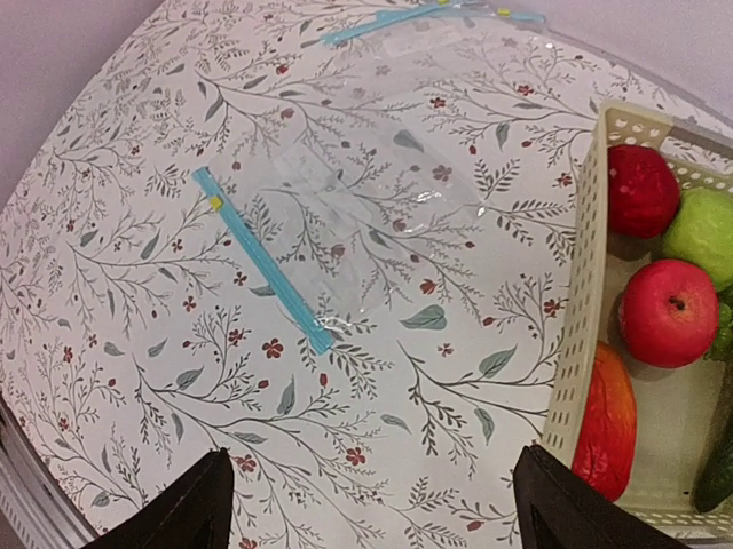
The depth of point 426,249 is 30 centimetres.
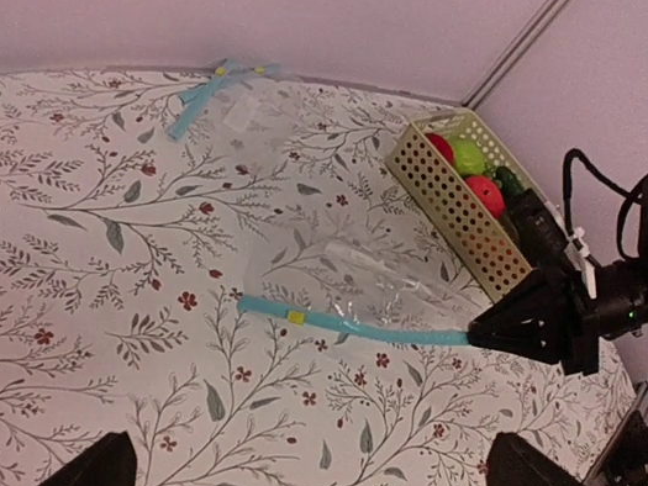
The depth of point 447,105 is 83 centimetres.
